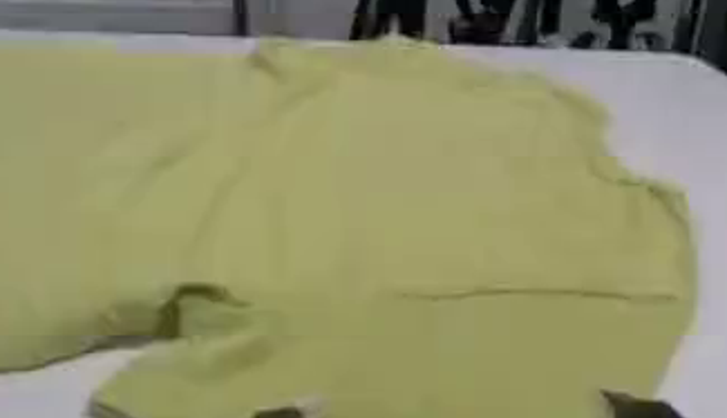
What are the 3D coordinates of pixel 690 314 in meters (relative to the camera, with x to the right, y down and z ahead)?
(0.141, 0.045, 0.305)

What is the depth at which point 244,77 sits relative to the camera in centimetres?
59.6

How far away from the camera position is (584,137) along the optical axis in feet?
1.62

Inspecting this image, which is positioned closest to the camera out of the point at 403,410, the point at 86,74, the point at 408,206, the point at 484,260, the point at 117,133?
the point at 403,410

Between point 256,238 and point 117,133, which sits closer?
point 256,238

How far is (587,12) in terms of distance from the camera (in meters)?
1.43

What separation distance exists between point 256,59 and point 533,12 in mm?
785

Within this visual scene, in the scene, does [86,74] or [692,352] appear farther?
[86,74]

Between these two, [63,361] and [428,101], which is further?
[428,101]

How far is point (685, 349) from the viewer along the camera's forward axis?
28.5cm

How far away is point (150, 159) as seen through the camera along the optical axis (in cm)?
44.9

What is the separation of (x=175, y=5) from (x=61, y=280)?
0.84m

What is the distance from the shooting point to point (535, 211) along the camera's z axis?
1.288 ft

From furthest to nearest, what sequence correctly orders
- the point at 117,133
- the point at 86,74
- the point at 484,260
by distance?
the point at 86,74 → the point at 117,133 → the point at 484,260

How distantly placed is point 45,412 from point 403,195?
21.5 cm

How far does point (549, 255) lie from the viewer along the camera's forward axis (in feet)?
1.14

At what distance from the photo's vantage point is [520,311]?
30.2 cm

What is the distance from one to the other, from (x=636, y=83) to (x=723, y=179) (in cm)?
20.2

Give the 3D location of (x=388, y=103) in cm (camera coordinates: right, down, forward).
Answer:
(1.9, -7.5, 54.3)

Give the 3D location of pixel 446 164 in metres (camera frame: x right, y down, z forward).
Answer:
(0.051, -0.027, 0.449)

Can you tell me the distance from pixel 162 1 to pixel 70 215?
2.622ft

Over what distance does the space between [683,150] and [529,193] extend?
145 millimetres

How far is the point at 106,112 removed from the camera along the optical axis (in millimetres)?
518
